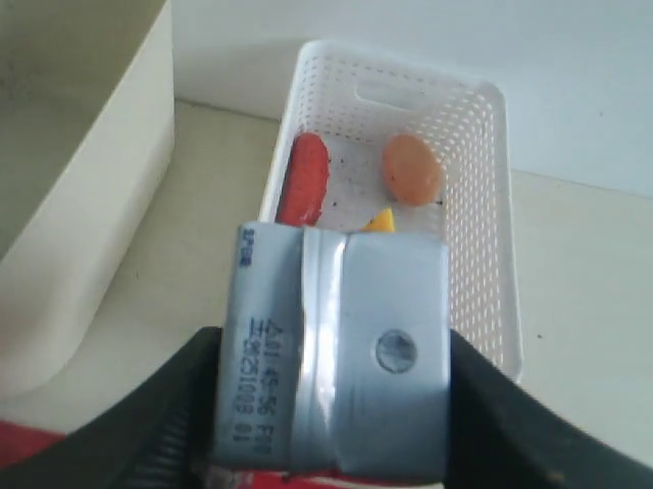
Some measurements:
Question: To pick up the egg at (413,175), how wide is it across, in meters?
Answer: About 0.042 meters

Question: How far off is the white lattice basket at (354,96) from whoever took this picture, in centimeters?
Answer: About 37.4 centimeters

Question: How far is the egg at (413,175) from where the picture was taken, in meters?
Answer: About 0.372 meters

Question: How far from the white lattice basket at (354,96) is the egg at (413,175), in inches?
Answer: About 2.9 inches

